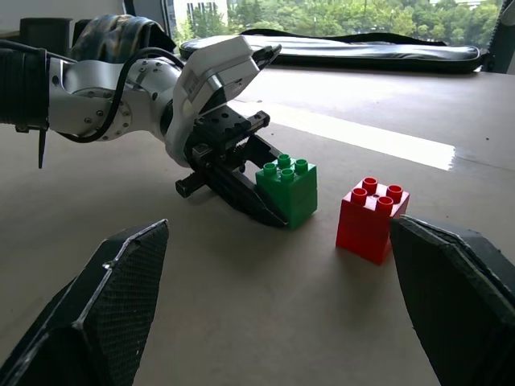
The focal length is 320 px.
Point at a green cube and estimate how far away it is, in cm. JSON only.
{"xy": [286, 178], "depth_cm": 21.5}
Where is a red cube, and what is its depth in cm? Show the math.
Location: (368, 207)
Opposite edges: (355, 253), (381, 185)
Size in pixels = √((381 - 355)² + (253 - 185)²) = 73 px
True size ≈ 4.6 cm
Distance from the camera = focal length · true size / size in pixels = 320 · 4.6 / 73 = 20.2 cm
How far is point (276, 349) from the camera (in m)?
0.151
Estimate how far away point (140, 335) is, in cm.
7.6
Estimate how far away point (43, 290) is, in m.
0.192
